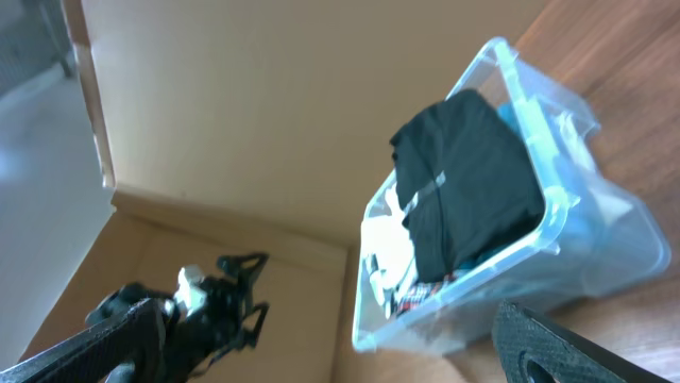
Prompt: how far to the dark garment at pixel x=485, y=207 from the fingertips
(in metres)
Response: 0.259

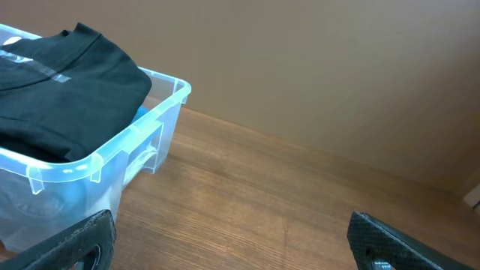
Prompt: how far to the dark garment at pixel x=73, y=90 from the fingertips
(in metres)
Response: 0.278

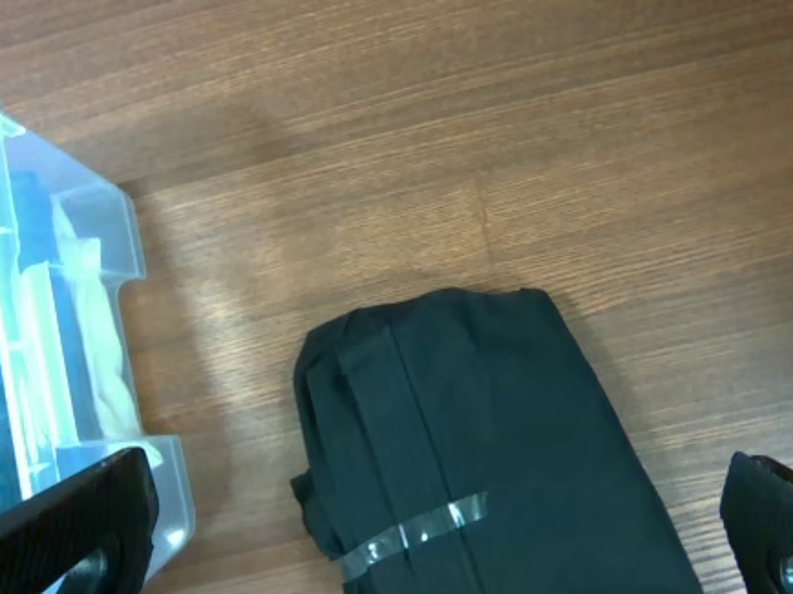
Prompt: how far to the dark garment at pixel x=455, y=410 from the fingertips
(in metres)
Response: 0.224

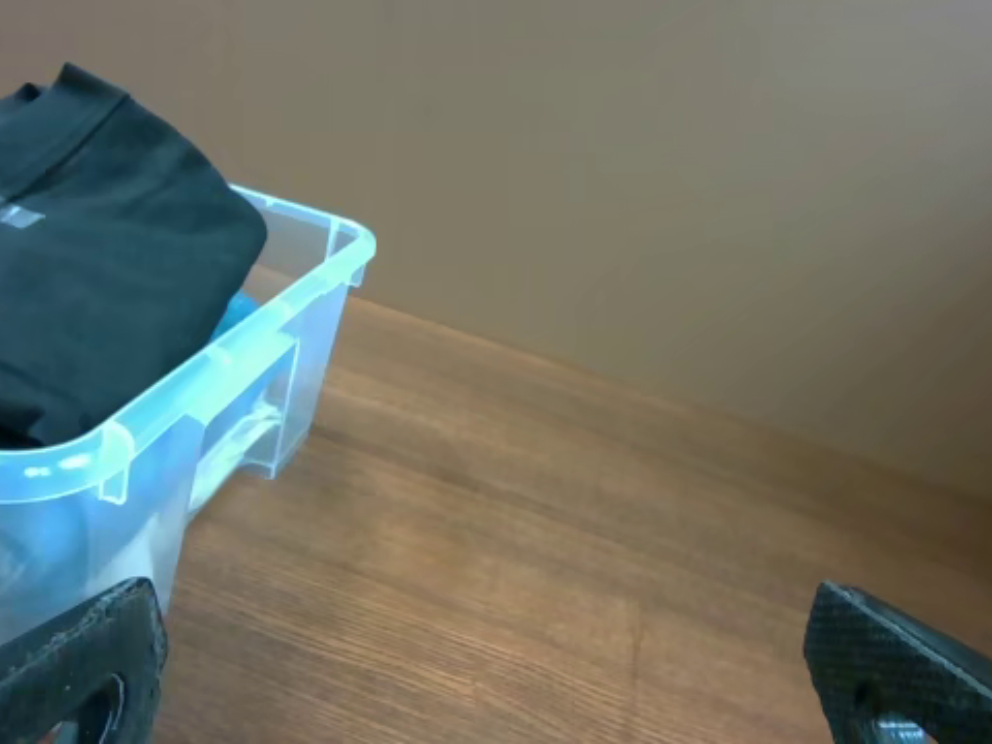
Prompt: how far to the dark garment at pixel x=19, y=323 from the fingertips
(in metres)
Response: 0.217

